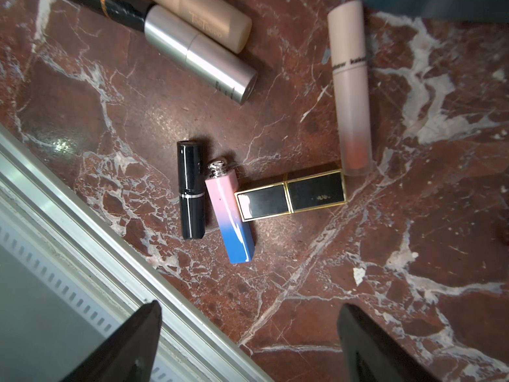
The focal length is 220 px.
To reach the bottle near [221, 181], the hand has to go left.
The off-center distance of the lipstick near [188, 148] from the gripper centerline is 2 inches left.
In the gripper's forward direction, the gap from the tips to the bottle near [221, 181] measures 3 inches.
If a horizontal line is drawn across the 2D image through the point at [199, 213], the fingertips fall below it.
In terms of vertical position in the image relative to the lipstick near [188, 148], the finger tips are further down.
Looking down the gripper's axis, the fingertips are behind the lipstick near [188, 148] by 4 inches.
